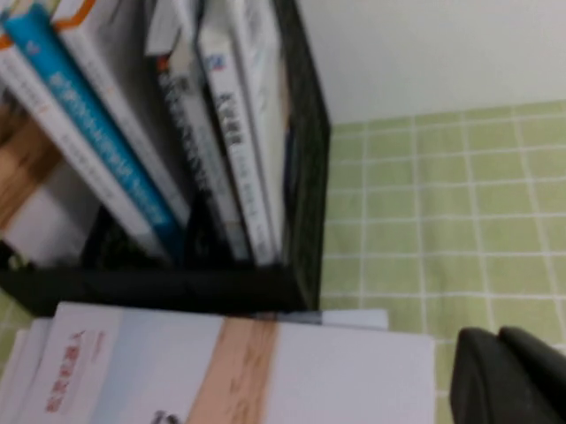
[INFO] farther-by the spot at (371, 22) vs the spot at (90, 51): 189 mm.
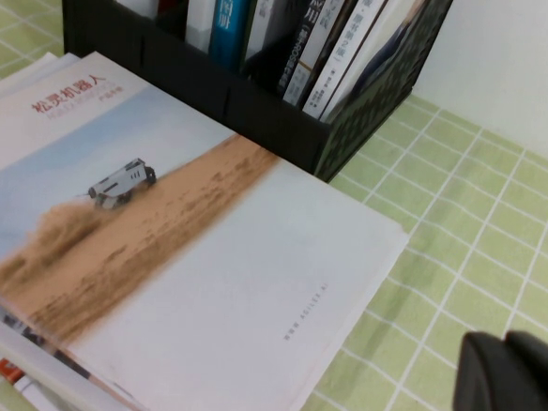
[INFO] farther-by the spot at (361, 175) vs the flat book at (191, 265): 171 mm.
